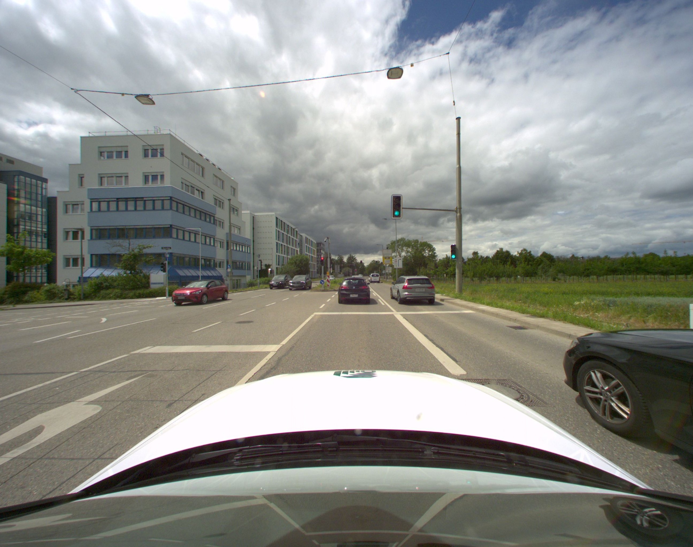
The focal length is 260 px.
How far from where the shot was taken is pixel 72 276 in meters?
35.3

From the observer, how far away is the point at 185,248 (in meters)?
36.5

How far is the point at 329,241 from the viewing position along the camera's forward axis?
107 ft

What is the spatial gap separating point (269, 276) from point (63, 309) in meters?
48.1

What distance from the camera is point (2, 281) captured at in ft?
131

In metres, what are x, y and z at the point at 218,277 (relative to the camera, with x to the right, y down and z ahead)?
(-21.82, 0.90, 42.70)

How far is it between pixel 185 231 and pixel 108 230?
30.0 ft

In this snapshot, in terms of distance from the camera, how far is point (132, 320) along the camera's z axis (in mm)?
9879

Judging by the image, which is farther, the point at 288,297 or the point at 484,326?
the point at 288,297

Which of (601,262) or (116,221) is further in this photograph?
(601,262)

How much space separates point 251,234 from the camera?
70.5 m

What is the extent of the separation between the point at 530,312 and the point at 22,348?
45.9ft

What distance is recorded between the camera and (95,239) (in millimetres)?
34366

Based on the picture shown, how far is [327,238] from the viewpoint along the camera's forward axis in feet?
108

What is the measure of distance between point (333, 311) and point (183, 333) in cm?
537

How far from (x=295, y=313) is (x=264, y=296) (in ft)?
34.2

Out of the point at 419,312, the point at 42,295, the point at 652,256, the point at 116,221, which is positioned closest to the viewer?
the point at 419,312

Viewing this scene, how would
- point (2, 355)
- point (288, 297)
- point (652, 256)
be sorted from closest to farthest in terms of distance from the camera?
1. point (2, 355)
2. point (288, 297)
3. point (652, 256)

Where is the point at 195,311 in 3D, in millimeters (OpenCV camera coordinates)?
(-7309, 1827, 12121)

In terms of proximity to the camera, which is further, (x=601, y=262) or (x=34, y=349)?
(x=601, y=262)

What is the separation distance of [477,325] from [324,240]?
26468 mm

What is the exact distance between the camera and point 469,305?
1114cm

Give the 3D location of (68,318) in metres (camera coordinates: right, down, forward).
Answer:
(-12.56, 2.06, 11.51)
